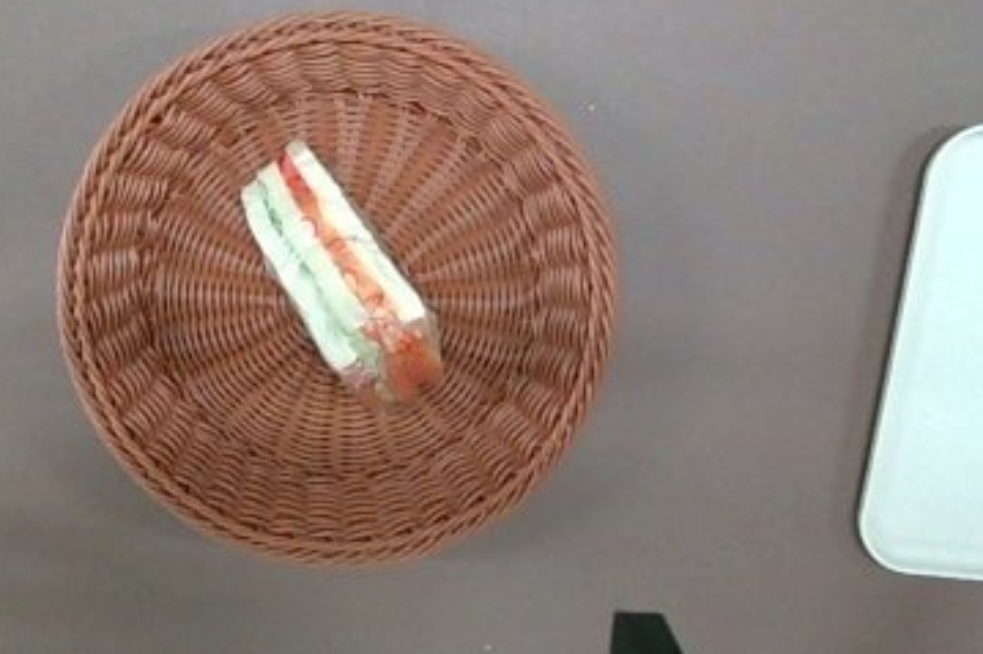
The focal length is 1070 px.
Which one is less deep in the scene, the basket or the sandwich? The sandwich
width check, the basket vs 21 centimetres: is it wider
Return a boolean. True
